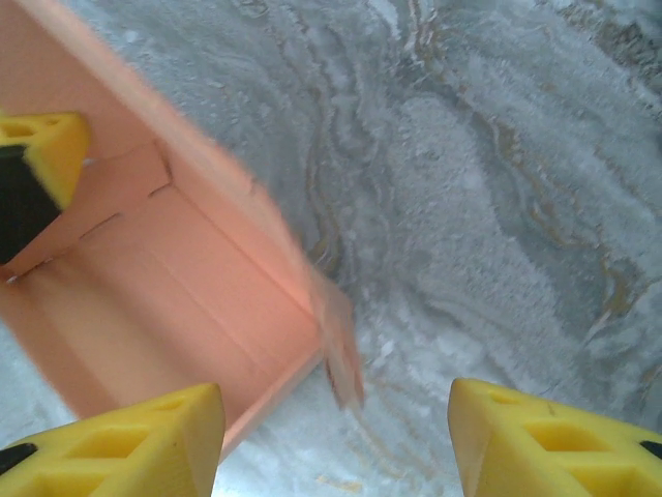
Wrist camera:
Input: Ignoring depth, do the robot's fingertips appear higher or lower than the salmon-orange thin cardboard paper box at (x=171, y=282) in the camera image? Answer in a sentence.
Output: The robot's fingertips are lower in the camera image.
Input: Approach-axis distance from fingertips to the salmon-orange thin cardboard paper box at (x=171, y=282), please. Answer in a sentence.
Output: For the fingertips to be even with the salmon-orange thin cardboard paper box at (x=171, y=282), the arm must advance 13.2 centimetres.
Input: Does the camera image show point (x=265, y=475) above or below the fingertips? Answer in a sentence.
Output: In the camera image, point (x=265, y=475) is below the fingertips.
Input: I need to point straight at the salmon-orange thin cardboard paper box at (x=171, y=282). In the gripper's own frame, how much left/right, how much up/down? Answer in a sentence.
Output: To line the gripper up with the salmon-orange thin cardboard paper box at (x=171, y=282) in its own frame, it should move 9.3 centimetres to the left and 4.4 centimetres down.
